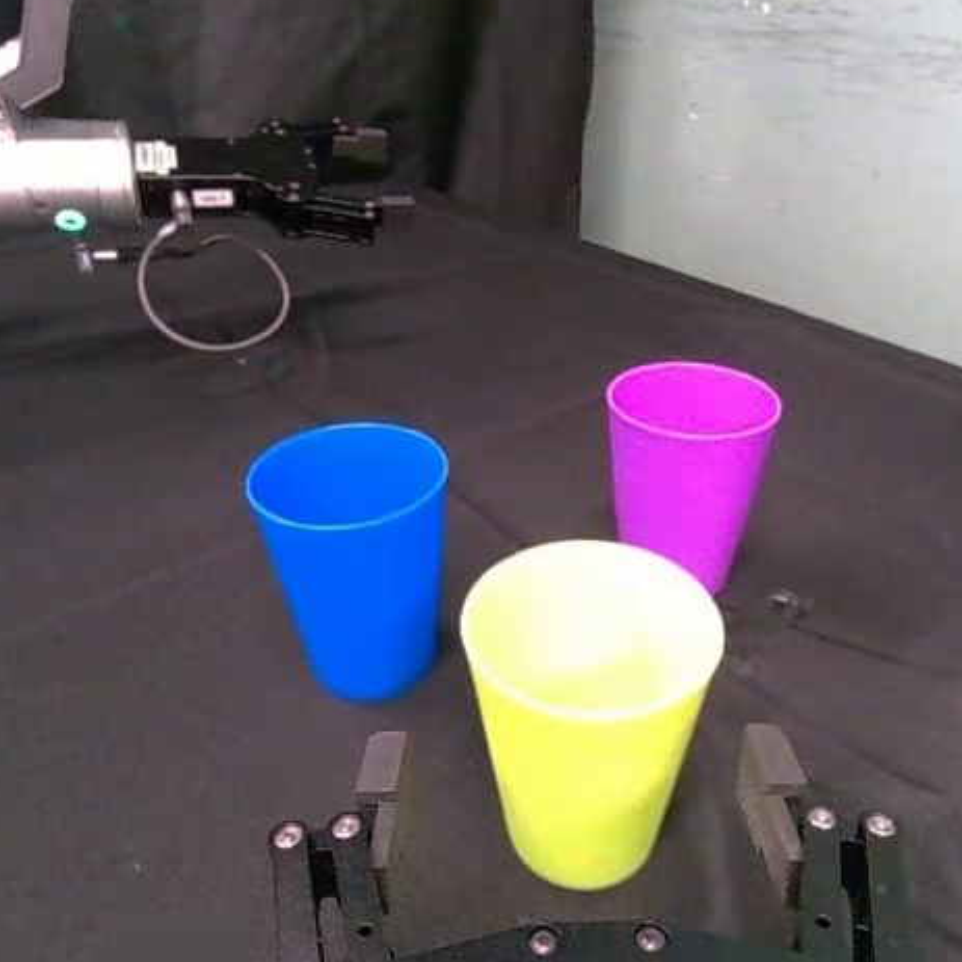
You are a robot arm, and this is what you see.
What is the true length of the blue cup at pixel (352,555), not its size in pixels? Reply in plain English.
I make the blue cup at pixel (352,555) about 3.7 inches.

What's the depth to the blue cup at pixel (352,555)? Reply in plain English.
About 9.5 inches from the camera.

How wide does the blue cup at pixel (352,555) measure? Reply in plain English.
I'd put it at 2.2 inches.

